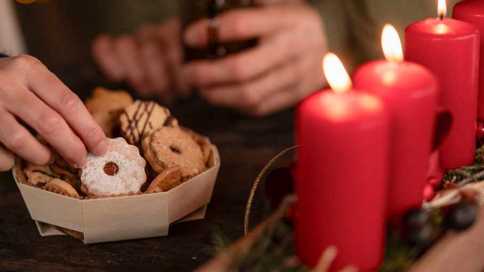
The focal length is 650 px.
Does the red pillar candle near [343, 174] have a width larger than 10 cm?
no
Length of the cookie pile near [128, 152] in centimeters? Answer in a sentence.
The true length of the cookie pile near [128, 152], not its pixel size, is 15.1 cm.
how long the red pillar candle near [343, 174] is in centimeters? Answer in a sentence.
In the real world, the longest dimension of the red pillar candle near [343, 174] is about 12.7 cm.
